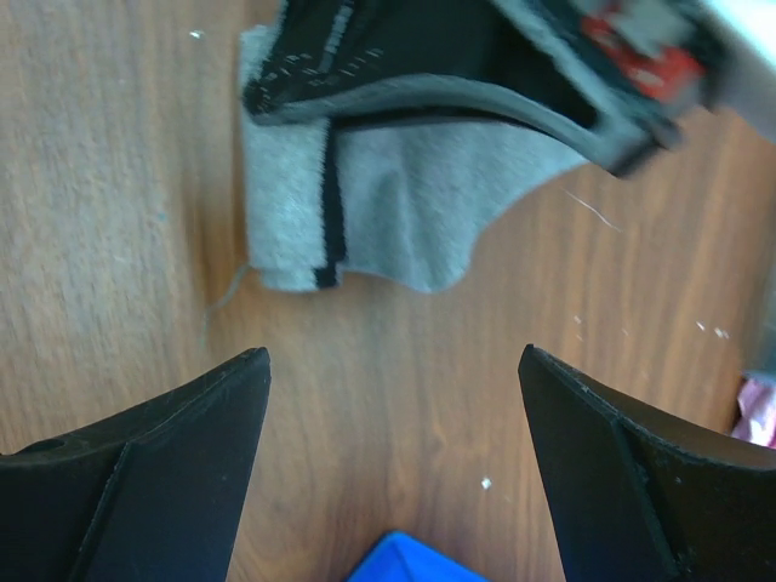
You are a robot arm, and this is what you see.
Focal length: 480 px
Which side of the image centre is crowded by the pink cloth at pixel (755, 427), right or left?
right

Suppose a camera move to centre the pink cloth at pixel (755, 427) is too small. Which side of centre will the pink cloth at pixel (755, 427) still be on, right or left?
right

